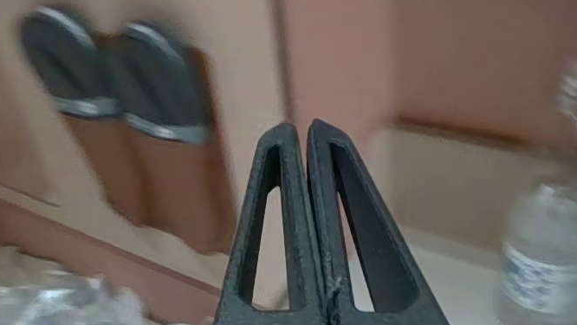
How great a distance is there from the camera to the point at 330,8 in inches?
18.60

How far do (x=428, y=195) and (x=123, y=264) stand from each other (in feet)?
1.835

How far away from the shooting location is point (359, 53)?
0.485 meters

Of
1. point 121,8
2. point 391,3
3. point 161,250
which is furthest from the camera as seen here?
point 161,250

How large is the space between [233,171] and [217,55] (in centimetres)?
14.4

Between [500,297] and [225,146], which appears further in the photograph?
[225,146]

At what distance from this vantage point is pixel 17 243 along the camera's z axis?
107.3 centimetres

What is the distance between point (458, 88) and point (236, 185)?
0.284m

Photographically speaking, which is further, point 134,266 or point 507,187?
point 134,266

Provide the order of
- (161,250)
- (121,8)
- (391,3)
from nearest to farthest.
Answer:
(391,3) → (121,8) → (161,250)

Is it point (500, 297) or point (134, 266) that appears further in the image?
point (134, 266)

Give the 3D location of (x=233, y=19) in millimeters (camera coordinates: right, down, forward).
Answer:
(-51, -130, 507)

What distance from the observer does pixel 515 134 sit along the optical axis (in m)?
0.459

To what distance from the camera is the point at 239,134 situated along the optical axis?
23.15 inches

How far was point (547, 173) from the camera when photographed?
0.393 m

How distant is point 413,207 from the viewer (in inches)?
21.28

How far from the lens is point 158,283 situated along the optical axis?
2.833ft

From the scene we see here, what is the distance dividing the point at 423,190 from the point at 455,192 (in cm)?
2.9

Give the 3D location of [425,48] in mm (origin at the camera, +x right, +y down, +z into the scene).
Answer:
(108, -91, 454)

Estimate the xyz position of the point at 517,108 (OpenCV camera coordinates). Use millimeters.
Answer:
(177, -42, 447)

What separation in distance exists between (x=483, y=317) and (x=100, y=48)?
1.491ft

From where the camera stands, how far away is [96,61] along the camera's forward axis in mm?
576

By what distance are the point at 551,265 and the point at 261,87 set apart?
0.290 m
